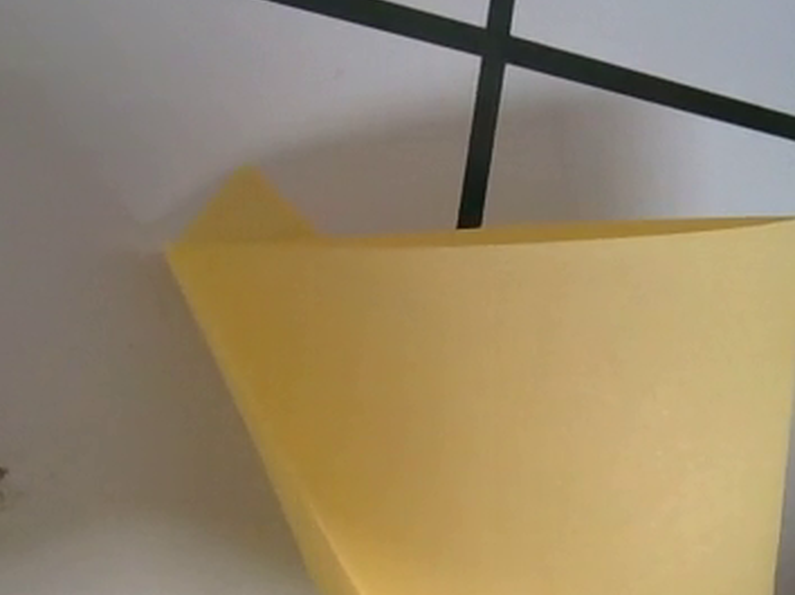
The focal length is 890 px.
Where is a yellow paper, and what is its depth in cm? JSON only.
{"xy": [522, 427], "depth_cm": 11.5}
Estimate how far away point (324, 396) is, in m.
0.111
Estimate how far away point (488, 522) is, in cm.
12.0
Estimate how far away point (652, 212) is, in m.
0.139
